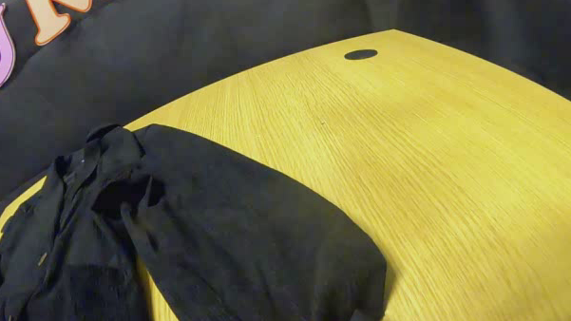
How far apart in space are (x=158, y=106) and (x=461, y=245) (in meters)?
0.728

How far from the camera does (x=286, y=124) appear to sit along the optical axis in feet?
1.073

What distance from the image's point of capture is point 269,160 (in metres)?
0.277

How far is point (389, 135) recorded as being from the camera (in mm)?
255

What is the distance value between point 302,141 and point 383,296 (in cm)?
18.1

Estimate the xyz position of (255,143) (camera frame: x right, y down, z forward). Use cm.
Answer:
(-3.0, -2.0, 31.1)

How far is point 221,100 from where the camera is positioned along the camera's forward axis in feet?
1.565

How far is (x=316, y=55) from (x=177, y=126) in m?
0.280

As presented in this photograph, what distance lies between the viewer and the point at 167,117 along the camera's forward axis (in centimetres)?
51.3

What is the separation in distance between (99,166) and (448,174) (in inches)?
16.64

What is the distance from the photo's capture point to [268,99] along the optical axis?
1.347ft

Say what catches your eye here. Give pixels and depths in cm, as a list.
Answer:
- table (480, 191): 17.4 cm

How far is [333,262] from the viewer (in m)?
0.151

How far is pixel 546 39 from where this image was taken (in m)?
0.472

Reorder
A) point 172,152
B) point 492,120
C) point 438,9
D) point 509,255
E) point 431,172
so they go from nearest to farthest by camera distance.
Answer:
point 509,255
point 431,172
point 492,120
point 172,152
point 438,9

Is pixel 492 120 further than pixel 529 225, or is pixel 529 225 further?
pixel 492 120

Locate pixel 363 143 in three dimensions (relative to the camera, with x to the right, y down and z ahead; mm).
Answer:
(64, -17, 255)

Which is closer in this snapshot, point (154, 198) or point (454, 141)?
point (454, 141)
